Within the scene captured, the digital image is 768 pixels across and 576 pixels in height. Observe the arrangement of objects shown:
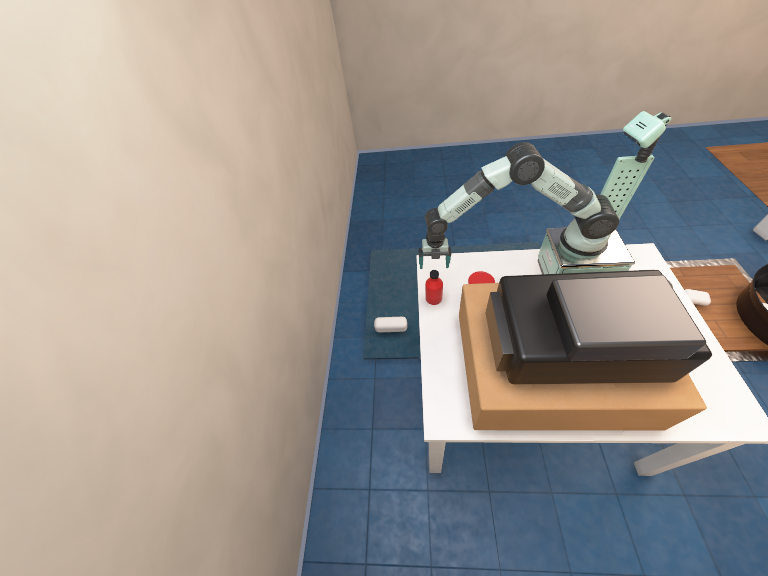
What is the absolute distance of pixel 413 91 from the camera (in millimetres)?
3298

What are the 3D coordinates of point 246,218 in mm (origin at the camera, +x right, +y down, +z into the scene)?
(-500, -253, 1224)

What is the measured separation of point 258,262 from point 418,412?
1250mm

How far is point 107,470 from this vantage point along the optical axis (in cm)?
64.8

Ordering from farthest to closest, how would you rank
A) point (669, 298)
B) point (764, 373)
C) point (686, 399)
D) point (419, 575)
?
point (764, 373), point (419, 575), point (686, 399), point (669, 298)

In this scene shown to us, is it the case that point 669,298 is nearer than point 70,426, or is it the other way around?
point 70,426

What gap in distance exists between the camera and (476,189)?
1.068 metres

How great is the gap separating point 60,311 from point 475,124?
3.760 m

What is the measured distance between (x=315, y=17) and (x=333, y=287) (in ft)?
6.002

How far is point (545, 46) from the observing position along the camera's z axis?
297.6 centimetres

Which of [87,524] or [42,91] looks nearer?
[42,91]

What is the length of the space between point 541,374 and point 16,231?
1.149 m

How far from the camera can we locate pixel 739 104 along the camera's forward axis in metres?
3.306

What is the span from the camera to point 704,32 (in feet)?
9.398

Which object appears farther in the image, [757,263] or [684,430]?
[757,263]

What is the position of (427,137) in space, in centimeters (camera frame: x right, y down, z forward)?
(47.3, -163.8, 366.0)

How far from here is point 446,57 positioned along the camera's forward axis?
306.4 centimetres

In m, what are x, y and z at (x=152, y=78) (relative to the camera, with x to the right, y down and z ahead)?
(-0.553, -0.500, 0.803)

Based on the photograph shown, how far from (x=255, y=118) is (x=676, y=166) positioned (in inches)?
143.20

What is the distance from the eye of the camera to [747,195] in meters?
2.744

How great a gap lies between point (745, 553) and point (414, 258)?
2.258 meters

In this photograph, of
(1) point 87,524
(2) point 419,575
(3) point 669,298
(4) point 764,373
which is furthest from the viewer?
(4) point 764,373

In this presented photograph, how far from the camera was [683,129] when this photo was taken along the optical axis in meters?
3.403
